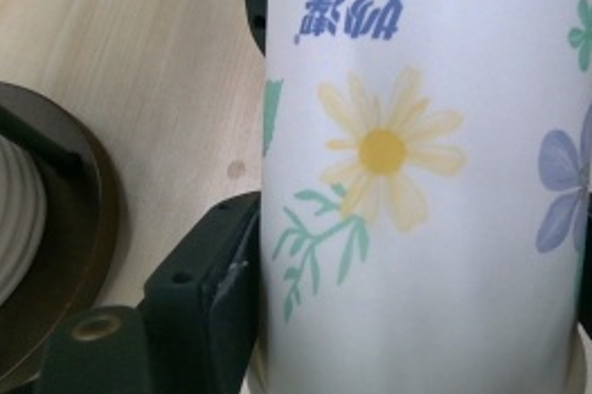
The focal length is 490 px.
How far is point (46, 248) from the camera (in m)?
0.145
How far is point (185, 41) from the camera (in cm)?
18.4
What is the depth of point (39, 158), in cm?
15.3
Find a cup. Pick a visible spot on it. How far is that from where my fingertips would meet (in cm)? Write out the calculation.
Where the fingertips would meet: at (413, 226), depth ≈ 11.4 cm
Cup: at (440, 19), depth ≈ 5.4 cm
Ahead = object depth - fingertip depth = 5.4 - 11.4 = -6.0 cm
Right of the fingertips ≈ -0.2 cm
Down from the fingertips ≈ -2.7 cm
Straight-line distance = √(ahead² + right² + down²) = √((-6.0)² + (-0.2)² + (-2.7)²) = 6.6 cm
